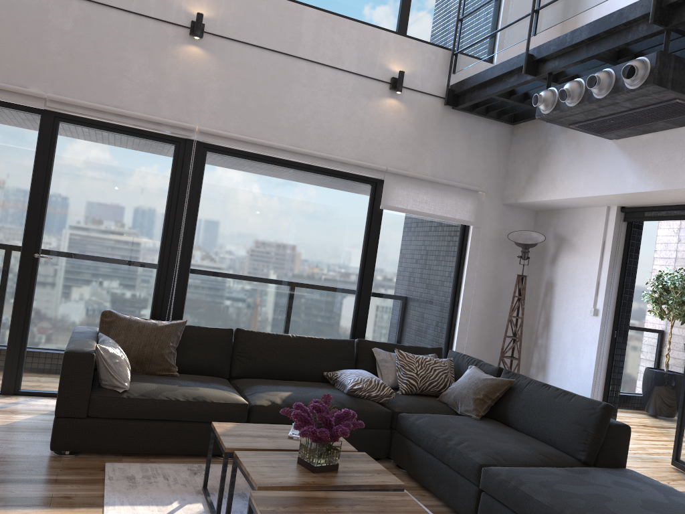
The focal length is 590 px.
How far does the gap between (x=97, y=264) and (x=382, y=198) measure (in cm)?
236

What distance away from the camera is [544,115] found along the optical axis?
4.10m

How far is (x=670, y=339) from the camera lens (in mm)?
7354

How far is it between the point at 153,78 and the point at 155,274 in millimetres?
1469

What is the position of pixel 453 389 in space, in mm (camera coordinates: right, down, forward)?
(786, 868, 4187)

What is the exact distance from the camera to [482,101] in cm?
525

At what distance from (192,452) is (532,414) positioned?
207 cm

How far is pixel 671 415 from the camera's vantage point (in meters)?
7.19

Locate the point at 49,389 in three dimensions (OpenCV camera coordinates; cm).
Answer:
(-215, 91, 435)

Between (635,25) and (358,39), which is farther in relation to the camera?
(358,39)

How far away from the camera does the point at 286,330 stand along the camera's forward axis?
16.3ft

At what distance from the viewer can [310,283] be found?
5038 millimetres

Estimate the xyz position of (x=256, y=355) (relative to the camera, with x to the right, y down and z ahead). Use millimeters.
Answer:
(-618, 639, 4263)

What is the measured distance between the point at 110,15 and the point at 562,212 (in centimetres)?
407

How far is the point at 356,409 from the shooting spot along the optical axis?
3824 millimetres

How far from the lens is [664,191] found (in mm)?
3988

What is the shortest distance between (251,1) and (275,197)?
5.08 ft

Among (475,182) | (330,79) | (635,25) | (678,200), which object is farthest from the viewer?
(475,182)

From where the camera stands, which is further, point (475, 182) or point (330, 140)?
point (475, 182)

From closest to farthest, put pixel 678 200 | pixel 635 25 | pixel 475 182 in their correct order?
pixel 635 25, pixel 678 200, pixel 475 182

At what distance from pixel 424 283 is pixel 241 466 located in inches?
127

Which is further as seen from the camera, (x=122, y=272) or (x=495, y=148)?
(x=495, y=148)

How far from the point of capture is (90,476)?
301 cm
